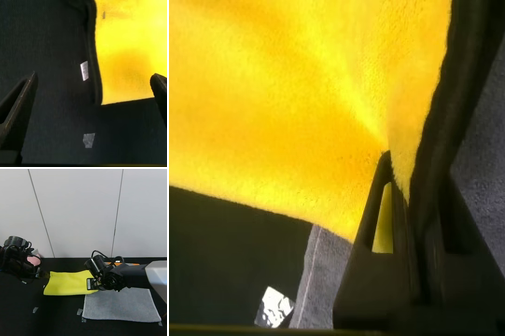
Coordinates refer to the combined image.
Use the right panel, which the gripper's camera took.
- I want to know how far the yellow towel @ (274, 93) is from the camera. Measure in cm. Answer in JSON.
- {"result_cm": 16.5}
- Depth-wise, which is further back, the surface at (172, 179) or the surface at (313, 206)? Answer in JSON.
- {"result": "surface at (172, 179)"}
- Please compare the surface at (236, 104) and the surface at (343, 64) and say which is nearer to the camera. Answer in JSON.
- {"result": "surface at (343, 64)"}
- Need depth of the surface at (286, 299) from the camera. Measure in cm. Answer in JSON.
- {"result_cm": 19.1}
- Would the surface at (199, 156) be more than 30 cm from the camera in this shot? Answer in JSON.
- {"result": false}
- i need the depth for the surface at (277, 23)
Measure in cm. Answer in JSON.
- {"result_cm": 16.0}
- Distance between the surface at (277, 23) and the surface at (343, 64) please
Measure in cm. Answer in JSON.
- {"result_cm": 4.2}
